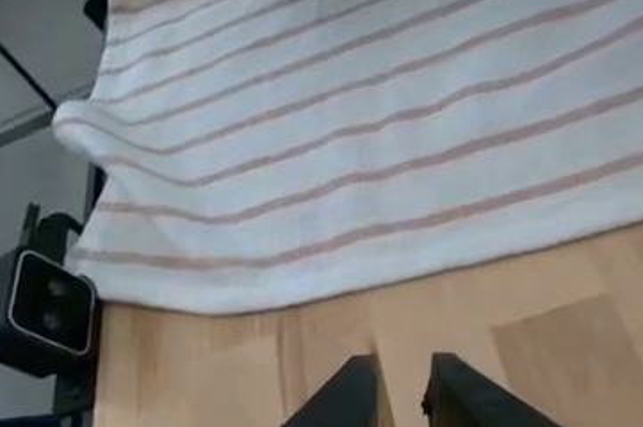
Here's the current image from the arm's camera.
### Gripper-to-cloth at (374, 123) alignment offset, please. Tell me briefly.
0 centimetres left and 3 centimetres up, roughly.

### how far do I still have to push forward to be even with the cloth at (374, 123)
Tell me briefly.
Roughly 20 centimetres ahead of the tips.

